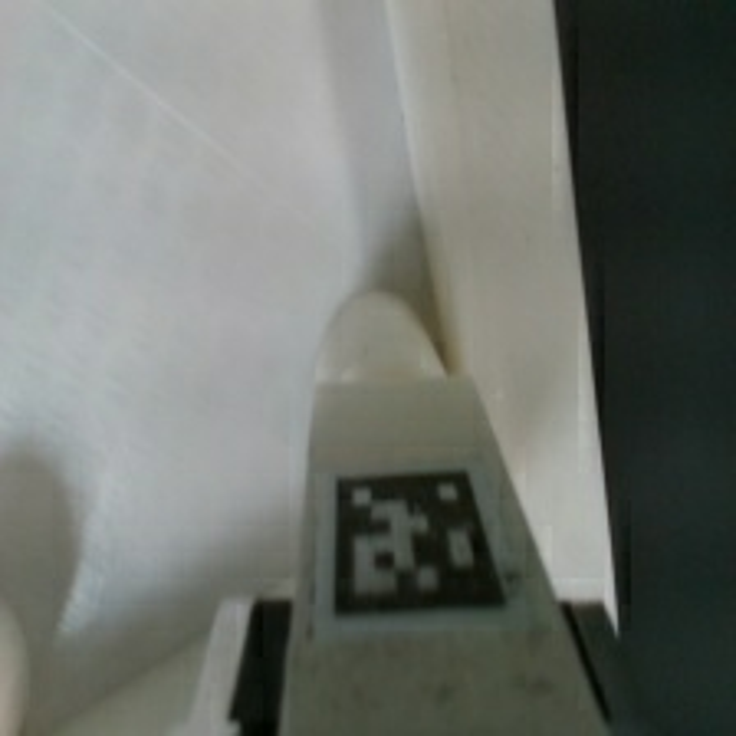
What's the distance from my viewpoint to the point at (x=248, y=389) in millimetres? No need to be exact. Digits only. 133
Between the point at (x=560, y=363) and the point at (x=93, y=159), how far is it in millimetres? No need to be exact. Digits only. 108
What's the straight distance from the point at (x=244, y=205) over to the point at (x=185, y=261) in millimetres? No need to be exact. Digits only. 16
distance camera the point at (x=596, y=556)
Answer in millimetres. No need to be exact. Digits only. 125
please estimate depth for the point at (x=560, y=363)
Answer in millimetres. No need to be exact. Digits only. 114
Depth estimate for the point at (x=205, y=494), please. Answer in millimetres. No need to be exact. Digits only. 137
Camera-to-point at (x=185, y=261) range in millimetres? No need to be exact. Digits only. 125
